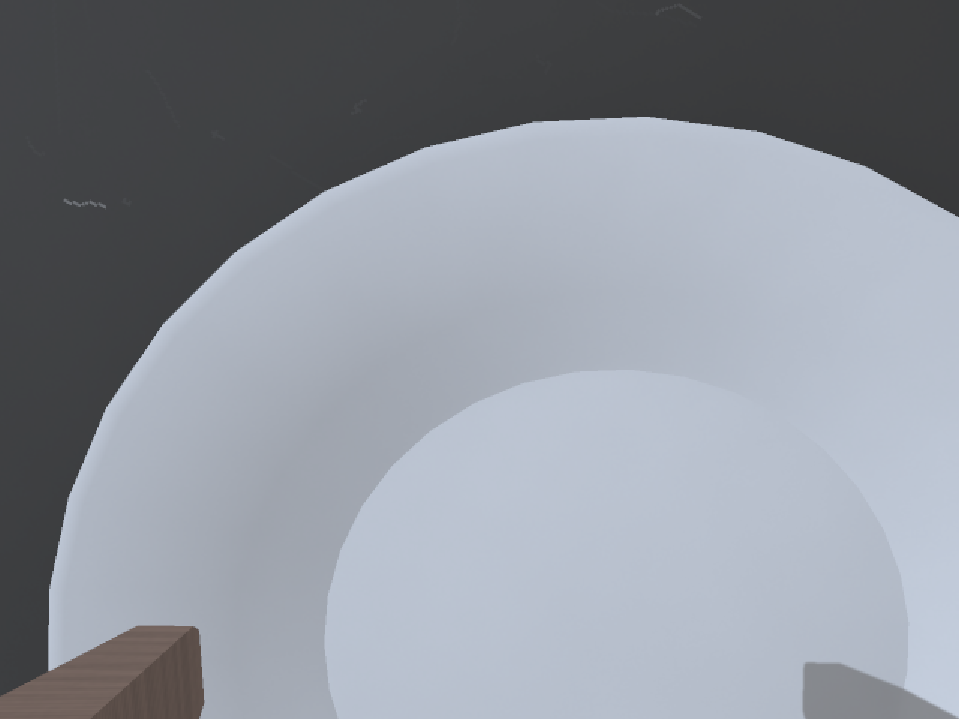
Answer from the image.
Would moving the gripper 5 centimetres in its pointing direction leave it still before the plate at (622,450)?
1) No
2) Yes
2) Yes
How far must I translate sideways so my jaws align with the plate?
Right: 0.6 centimetres
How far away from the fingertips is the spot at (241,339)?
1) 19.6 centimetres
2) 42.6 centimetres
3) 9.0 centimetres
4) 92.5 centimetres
3) 9.0 centimetres
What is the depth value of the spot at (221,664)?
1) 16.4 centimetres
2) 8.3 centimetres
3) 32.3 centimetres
1) 16.4 centimetres
